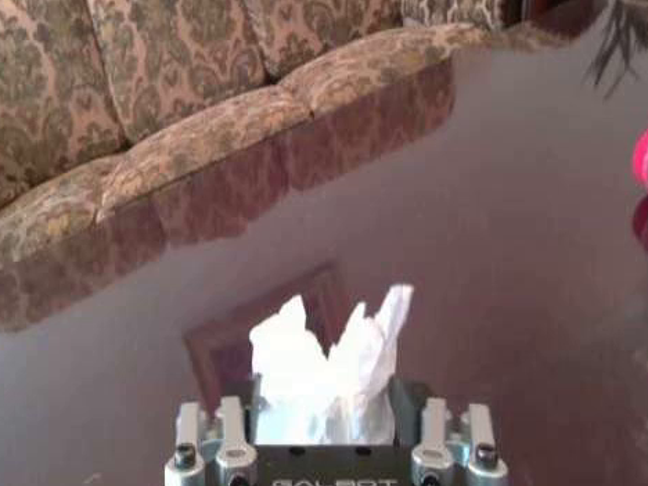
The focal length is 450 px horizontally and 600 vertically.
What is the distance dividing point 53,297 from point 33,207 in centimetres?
77.5

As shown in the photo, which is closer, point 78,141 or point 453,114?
point 453,114

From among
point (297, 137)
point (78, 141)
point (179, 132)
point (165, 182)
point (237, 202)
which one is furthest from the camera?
point (78, 141)

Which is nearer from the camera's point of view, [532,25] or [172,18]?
[532,25]

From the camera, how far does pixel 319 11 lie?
1.567m

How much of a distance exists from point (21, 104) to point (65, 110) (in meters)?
0.137

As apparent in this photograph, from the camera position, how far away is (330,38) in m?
1.584

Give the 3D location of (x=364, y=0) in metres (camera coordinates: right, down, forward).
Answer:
(0.141, -0.639, 1.597)

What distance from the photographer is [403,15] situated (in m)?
1.623

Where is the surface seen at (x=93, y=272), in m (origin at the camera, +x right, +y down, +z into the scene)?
(-0.275, 0.026, 0.518)

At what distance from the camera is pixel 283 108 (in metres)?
1.123

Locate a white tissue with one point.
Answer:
[328,364]

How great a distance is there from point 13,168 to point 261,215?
1.330m

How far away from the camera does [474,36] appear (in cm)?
116.1

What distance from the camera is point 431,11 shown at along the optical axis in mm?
1442

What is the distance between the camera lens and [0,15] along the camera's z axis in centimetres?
138.7

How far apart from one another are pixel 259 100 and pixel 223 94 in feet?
1.069

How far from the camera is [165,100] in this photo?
1.517m
